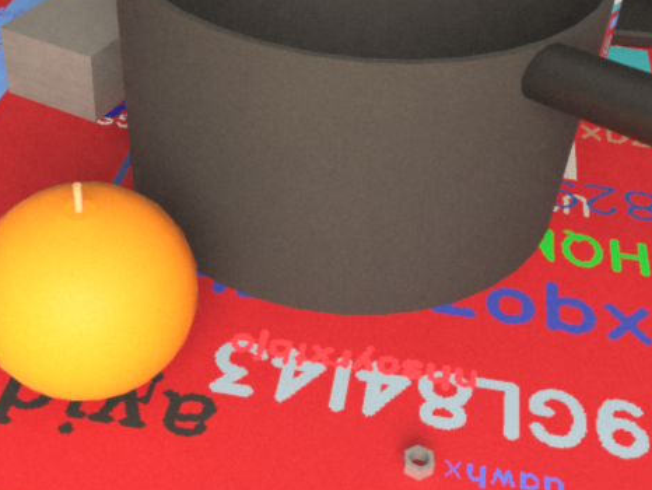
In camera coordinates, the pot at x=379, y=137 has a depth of 0.353 m.
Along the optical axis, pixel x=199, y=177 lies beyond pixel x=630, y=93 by 0.067 m.
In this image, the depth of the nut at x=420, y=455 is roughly 0.356 m.
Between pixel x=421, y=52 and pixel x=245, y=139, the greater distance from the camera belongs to pixel x=421, y=52.
